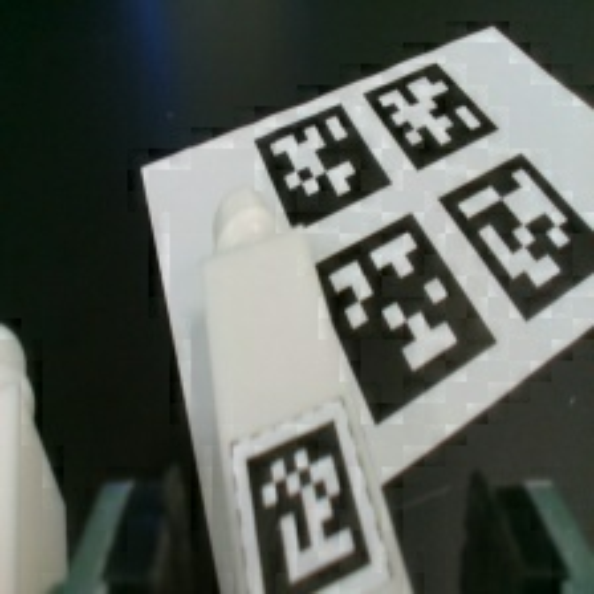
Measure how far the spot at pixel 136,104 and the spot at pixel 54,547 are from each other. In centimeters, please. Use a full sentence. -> The direct distance between the spot at pixel 136,104 and the spot at pixel 54,547 works out to 15.4 cm.
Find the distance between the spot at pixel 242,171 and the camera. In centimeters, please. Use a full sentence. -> The spot at pixel 242,171 has a depth from the camera of 19.1 cm.
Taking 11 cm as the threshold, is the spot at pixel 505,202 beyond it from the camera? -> yes
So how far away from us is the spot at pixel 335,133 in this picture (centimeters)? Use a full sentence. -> The distance from the camera to the spot at pixel 335,133 is 20.3 cm.
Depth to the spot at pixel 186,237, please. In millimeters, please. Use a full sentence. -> In camera coordinates, the spot at pixel 186,237 has a depth of 170 mm.
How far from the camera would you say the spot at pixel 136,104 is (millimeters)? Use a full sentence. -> From the viewpoint of this photo, the spot at pixel 136,104 is 222 mm away.
